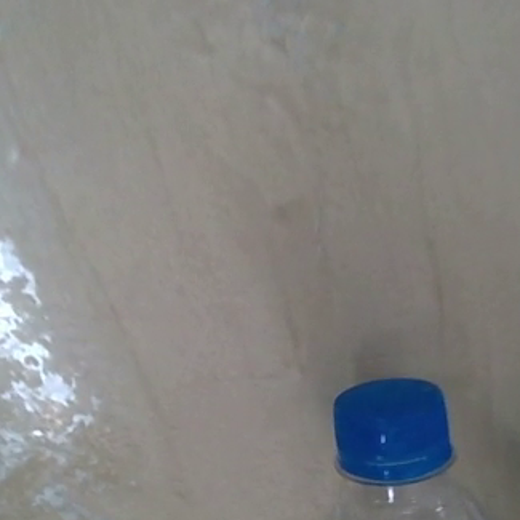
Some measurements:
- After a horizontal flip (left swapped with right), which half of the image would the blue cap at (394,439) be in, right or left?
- left
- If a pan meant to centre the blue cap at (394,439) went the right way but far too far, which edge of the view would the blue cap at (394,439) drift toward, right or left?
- left
